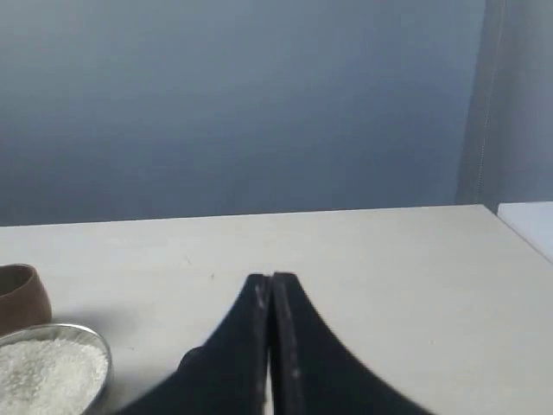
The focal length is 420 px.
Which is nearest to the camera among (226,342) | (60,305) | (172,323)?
(226,342)

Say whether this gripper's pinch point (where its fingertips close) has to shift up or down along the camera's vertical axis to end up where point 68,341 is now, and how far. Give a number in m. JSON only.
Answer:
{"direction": "down", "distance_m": 0.105}

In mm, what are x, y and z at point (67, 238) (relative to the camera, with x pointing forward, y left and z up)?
(677, 328, -76)

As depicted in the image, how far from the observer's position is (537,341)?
0.433m

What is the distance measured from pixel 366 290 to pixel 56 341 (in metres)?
0.336

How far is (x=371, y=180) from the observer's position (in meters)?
0.998

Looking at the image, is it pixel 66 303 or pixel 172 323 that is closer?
pixel 172 323

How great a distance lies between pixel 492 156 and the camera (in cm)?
101.8

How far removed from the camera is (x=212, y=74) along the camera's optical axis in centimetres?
86.1

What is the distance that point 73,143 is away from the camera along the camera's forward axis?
0.887 metres

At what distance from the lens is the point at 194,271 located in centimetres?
57.4

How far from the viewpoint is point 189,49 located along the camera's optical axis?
0.839m

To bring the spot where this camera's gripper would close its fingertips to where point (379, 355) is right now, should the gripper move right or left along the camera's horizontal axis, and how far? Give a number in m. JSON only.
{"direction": "right", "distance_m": 0.104}

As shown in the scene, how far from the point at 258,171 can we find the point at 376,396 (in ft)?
2.932

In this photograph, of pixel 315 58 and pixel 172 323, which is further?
pixel 315 58

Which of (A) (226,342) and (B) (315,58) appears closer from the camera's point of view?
(A) (226,342)

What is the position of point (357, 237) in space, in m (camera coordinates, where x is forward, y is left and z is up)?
(0.641, -0.123, -0.071)

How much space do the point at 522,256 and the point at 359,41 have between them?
0.513 m

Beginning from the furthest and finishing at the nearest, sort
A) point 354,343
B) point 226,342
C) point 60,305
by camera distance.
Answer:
point 60,305 → point 354,343 → point 226,342

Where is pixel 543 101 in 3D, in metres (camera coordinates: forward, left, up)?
(0.973, -0.606, 0.200)

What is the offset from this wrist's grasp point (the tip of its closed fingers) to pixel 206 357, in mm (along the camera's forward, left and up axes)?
(-45, 12, 2)

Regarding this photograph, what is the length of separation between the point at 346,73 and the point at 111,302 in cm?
63.2

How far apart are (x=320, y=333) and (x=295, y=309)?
10 mm

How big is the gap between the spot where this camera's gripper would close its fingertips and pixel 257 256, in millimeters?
488

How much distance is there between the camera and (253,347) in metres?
0.079

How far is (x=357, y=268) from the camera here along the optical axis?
56.6 cm

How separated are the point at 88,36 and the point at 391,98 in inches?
24.48
